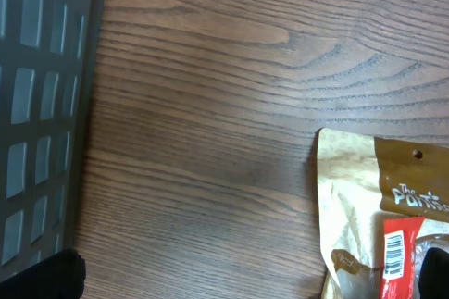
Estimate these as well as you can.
How long is a straight line from the fingertips to the dark grid-walled basket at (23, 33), in inches? Round it. Digits only. 6
how much to nudge the hand left or right for the white barcode
I need it in inches. Round it. Digits only. Use signs: + is right. +4
How far do I need to slide sideways to line up with the tan snack pouch, in inches? Round it. Digits only. Positive means right. +4
Checking: how far is the tan snack pouch from my camera right now, in inches? Round it. Digits only. 9
How far ahead of the fingertips is the white barcode, measured along the gripper's pointing direction, in inches? Round it. Digits only. 3
